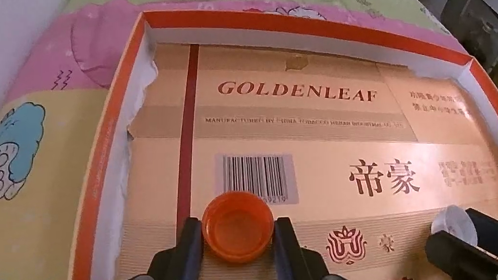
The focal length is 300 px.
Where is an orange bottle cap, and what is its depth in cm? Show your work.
Position in the image: (237, 227)
Edge pixels: (237, 191), (237, 264)
Size in the image = 264 − 191 = 73 px
Actual size ≈ 3.2 cm
Distance from the camera = focal length × actual size / size in the image = 300 × 3.2 / 73 = 13.2 cm
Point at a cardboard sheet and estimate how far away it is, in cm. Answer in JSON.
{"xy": [338, 151], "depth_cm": 16.3}
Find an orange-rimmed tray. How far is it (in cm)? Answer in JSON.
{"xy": [98, 161], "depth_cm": 11.8}
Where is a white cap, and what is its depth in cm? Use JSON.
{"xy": [454, 223], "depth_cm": 12.8}
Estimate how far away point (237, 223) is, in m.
0.125
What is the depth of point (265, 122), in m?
0.171
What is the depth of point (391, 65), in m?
0.225
